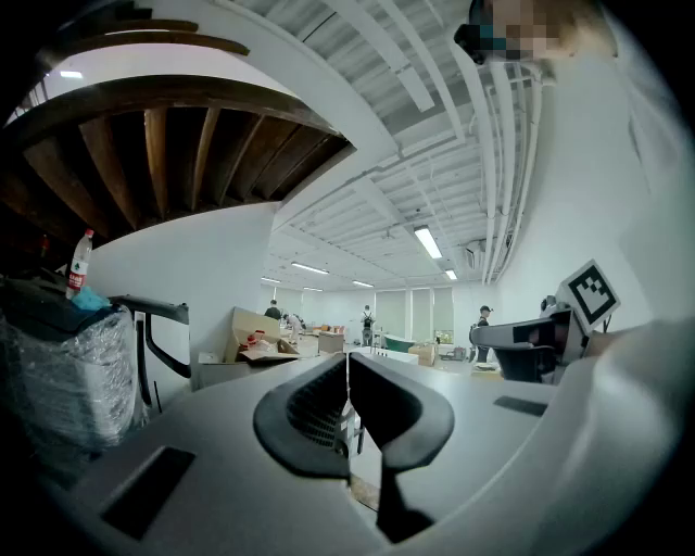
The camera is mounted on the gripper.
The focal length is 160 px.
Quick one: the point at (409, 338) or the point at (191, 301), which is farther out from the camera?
The point at (409, 338).
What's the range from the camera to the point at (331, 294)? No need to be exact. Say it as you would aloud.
Six hundred forty-nine centimetres.
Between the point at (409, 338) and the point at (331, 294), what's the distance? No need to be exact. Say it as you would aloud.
Three hundred thirty-nine centimetres.
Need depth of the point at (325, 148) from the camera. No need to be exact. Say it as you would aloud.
One hundred twenty-one centimetres.
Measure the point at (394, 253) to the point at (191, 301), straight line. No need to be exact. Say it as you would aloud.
Three hundred fifty-eight centimetres.
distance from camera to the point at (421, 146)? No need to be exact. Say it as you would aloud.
Ninety-three centimetres.
